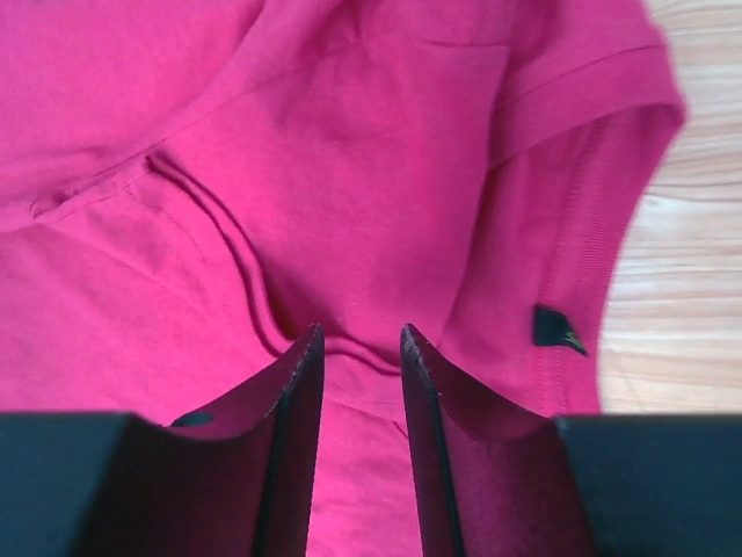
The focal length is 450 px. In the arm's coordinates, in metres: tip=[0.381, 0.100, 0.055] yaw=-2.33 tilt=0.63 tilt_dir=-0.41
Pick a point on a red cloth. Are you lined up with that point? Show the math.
Red cloth: at (369, 167)
Where the gripper would land, going straight down: (385, 301)
Gap right in the picture ≈ -0.006 m
Gap up in the picture ≈ 0.053 m
Picture right, in the arm's axes = (cos(yaw), sin(yaw)) = (cos(-2.33), sin(-2.33)) = (-0.688, -0.725)
Picture up, in the arm's axes = (-sin(yaw), cos(yaw)) = (0.725, -0.688)
Move = gap right * picture right + gap up * picture up = -0.006 * (-0.688, -0.725) + 0.053 * (0.725, -0.688) = (0.043, -0.032) m
New position = tip + move = (0.381, 0.100) + (0.043, -0.032) = (0.424, 0.068) m
Length of the move = sqrt(0.043^2 + (-0.032)^2) = 0.054 m
Lined up (within 0.02 m)? 0.054 >= 0.02, so no
